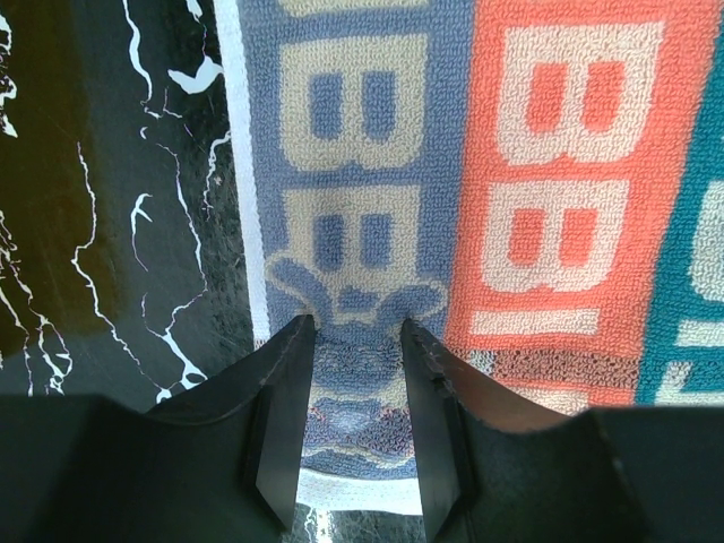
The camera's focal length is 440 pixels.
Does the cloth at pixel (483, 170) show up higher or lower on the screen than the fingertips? higher
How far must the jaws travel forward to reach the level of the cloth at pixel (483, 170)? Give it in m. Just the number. 0.024
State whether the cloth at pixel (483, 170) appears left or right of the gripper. right
